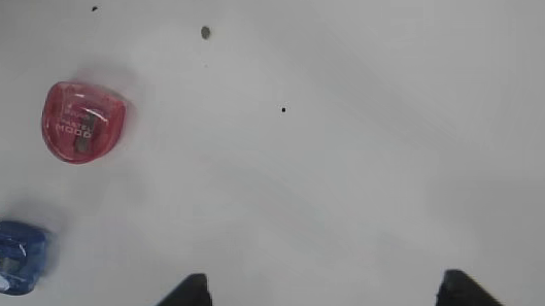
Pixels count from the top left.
Question: How far does the arm still need to advance before the fingertips are even with the blue pencil sharpener @ [21, 243], in millimetres? Roughly is fine.
Answer: 142

Question: How much left-right adjustment before the fingers are lined up with the blue pencil sharpener @ [21, 243], in millimetres? Roughly is fine.
Answer: left 161

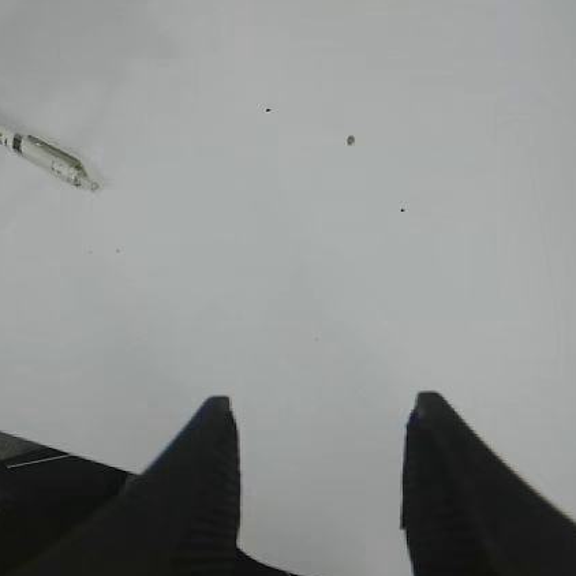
Question: How far does the arm still need to advance before the fingertips are even with the silver-grey pen, in millimetres? Roughly is fine.
Answer: 324

Question: How much left-right adjustment before the fingers are lined up with the silver-grey pen, in millimetres? Roughly is fine.
Answer: left 159

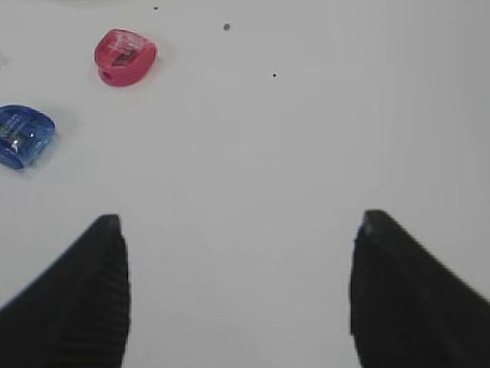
Question: How far does the arm still need to advance before the fingertips are even with the red pencil sharpener @ [124, 54], in millimetres? Roughly is fine.
Answer: 297

Question: How much left-right adjustment before the fingers are lined up with the red pencil sharpener @ [124, 54], in millimetres? Roughly is fine.
Answer: left 71

